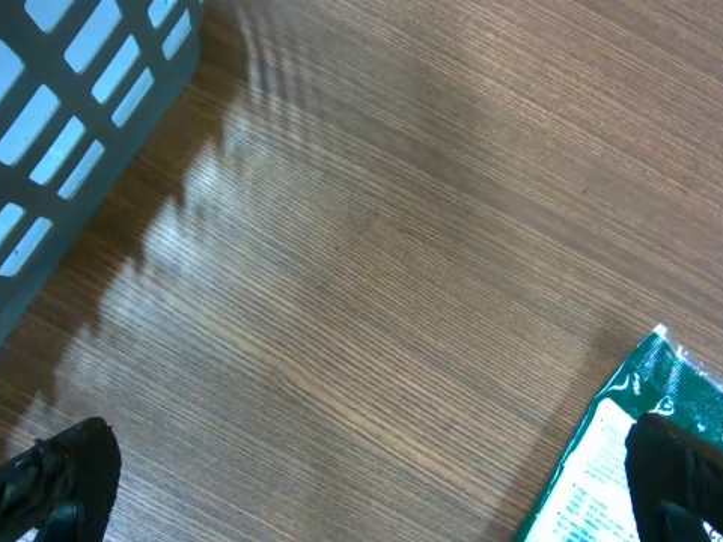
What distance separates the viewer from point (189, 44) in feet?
0.758

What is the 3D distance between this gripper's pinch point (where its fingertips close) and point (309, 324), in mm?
154

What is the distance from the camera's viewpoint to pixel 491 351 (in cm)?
25.0

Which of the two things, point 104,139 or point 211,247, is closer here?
point 104,139

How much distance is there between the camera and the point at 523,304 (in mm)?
256

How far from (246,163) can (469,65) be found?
0.453 ft

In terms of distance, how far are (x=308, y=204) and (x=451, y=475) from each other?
0.154 m

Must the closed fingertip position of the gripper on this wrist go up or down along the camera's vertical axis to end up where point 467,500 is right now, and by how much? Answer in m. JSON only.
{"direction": "down", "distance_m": 0.079}

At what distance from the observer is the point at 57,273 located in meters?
0.241

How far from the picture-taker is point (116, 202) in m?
0.249

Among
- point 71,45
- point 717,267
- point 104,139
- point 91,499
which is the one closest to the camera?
point 91,499

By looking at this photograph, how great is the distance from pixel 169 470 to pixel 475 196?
20.5cm

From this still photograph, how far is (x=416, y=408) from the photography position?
24.3 cm

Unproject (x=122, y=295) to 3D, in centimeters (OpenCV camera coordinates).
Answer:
(-11.7, 1.2, 24.2)

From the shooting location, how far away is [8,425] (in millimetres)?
228

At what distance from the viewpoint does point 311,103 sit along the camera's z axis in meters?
0.267

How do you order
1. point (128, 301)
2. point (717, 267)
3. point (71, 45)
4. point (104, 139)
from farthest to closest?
point (717, 267), point (128, 301), point (104, 139), point (71, 45)

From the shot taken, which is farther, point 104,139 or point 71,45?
point 104,139

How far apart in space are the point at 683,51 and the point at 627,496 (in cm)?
25.9

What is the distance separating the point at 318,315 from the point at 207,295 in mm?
56

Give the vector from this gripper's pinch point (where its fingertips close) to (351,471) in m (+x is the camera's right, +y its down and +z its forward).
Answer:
(-0.006, 0.063, 0.140)

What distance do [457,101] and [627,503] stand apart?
0.225 m

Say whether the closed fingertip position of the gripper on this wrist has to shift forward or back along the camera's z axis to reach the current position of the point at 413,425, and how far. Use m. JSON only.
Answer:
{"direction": "forward", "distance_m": 0.146}

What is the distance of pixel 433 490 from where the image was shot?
23.7 cm

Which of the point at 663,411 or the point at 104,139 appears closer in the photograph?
the point at 104,139

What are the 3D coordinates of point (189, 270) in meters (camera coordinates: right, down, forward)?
(-0.086, 0.000, 0.246)

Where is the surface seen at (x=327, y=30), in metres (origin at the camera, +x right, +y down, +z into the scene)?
(-0.019, -0.135, 0.275)
